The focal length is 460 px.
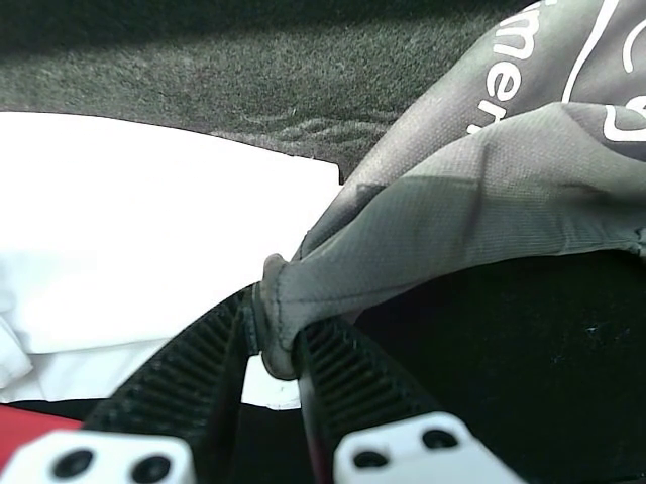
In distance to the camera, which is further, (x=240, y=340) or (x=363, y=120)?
(x=363, y=120)

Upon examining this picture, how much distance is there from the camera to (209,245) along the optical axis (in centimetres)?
20.7

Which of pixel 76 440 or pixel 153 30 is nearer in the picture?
pixel 76 440

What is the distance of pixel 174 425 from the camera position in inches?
3.28

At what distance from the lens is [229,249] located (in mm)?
208

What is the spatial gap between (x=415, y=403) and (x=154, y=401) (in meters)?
0.050

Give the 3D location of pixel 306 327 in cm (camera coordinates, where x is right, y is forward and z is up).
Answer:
(-0.1, 12.0, -2.4)

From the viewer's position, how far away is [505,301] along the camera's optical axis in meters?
0.227

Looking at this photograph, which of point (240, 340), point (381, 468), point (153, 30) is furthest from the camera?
point (153, 30)

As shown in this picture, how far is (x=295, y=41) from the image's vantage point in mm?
179

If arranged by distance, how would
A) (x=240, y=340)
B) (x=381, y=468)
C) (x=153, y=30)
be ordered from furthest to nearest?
1. (x=153, y=30)
2. (x=240, y=340)
3. (x=381, y=468)

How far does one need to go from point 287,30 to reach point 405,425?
150mm

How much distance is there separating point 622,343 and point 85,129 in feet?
0.899

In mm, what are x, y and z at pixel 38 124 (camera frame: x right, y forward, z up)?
(-109, 184, 44)

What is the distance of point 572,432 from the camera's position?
10.14 inches

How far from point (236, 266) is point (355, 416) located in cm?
13.3

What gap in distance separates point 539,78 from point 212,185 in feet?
0.429

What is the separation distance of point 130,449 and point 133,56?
0.499 feet

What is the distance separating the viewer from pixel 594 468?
268 millimetres

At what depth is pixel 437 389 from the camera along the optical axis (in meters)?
0.246

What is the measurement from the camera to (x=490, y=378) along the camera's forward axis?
243 millimetres

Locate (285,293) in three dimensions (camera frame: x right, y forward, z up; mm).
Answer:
(-7, 122, -16)
